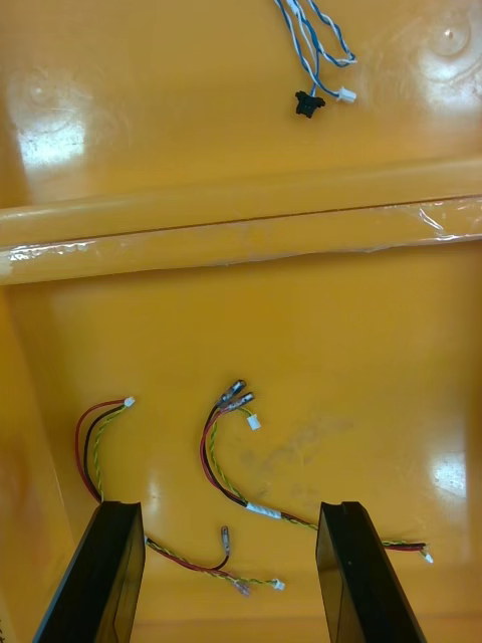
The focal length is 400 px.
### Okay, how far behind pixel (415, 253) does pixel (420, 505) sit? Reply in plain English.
Seen from the camera, pixel (420, 505) lies further off than pixel (415, 253) by about 0.039 meters.

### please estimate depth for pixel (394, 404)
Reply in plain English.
The depth of pixel (394, 404) is 0.240 meters.

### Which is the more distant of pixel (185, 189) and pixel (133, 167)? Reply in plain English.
Of pixel (185, 189) and pixel (133, 167), the one farther from the camera is pixel (133, 167).

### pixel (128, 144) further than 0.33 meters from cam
Nope

